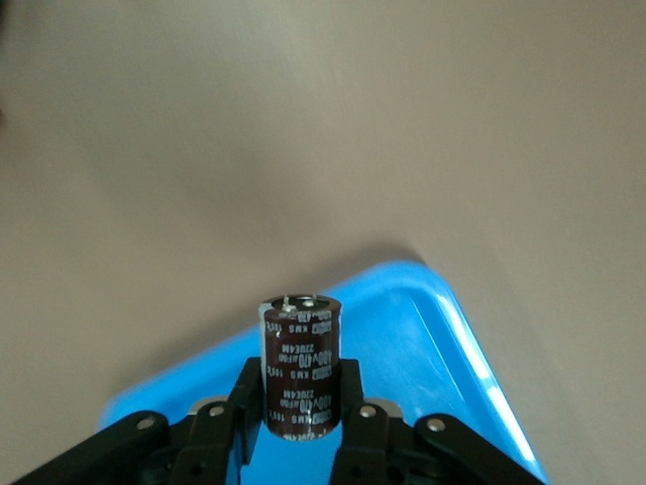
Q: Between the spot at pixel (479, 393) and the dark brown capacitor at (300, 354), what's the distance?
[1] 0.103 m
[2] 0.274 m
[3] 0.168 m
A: [3]
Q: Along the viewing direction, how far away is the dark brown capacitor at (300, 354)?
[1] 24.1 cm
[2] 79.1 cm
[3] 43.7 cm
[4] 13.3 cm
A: [4]
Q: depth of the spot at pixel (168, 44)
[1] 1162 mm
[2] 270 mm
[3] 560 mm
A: [2]
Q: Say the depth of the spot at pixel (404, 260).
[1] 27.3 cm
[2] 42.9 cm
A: [1]
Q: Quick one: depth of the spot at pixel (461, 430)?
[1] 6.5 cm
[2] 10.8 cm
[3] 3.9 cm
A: [2]
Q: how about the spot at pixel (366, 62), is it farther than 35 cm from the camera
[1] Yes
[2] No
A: [2]
